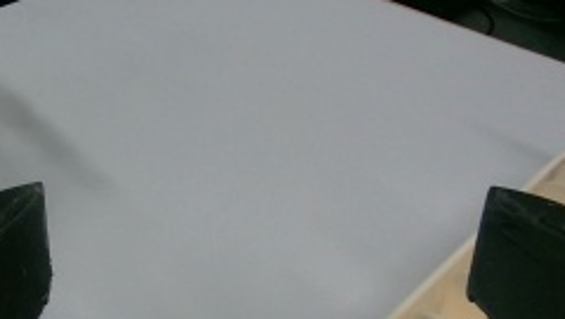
Operator: What distance separates the spot at pixel (433, 228) from the camera?
Robot: ~320 millimetres.
Operator: Between the spot at pixel (419, 254) and the spot at pixel (490, 57), which is nearer the lens?
Robot: The spot at pixel (419, 254).
Operator: what depth is the spot at pixel (232, 301) at
Robot: ~274 millimetres.
